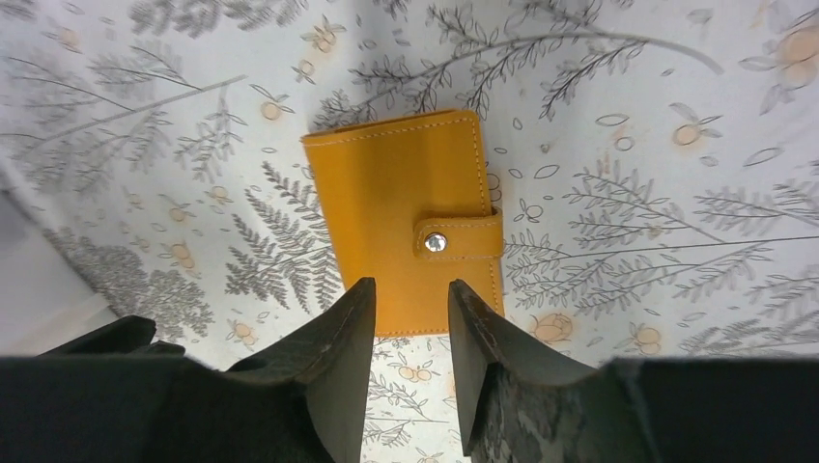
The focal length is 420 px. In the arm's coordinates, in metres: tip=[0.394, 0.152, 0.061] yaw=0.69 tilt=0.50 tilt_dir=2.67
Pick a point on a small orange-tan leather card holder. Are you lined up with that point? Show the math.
Small orange-tan leather card holder: pixel (399, 168)
Spot straight below the gripper: (430, 244)
Gap right in the picture ≈ -0.014 m
Gap up in the picture ≈ 0.031 m
Picture right, in the arm's axes = (cos(yaw), sin(yaw)) = (cos(0.69), sin(0.69)) = (0.771, 0.637)
Picture up, in the arm's axes = (-sin(yaw), cos(yaw)) = (-0.637, 0.771)
Move = gap right · picture right + gap up · picture up = -0.014 · (0.771, 0.637) + 0.031 · (-0.637, 0.771) = (-0.031, 0.015) m
New position = tip + move = (0.394, 0.152) + (-0.031, 0.015) = (0.363, 0.167) m
Distance to move = √((-0.031)² + 0.015²) = 0.034 m
Lined up (within 0.02 m)? 0.034 ≥ 0.02, so no
